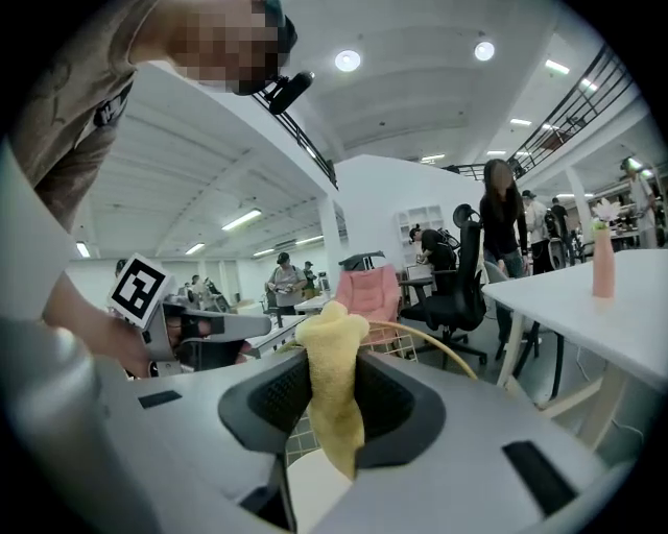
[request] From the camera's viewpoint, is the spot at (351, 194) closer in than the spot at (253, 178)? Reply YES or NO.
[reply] NO.
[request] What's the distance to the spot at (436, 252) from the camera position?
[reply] 197 cm.
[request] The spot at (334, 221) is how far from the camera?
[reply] 276 cm.
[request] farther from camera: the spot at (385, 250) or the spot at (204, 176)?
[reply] The spot at (385, 250).
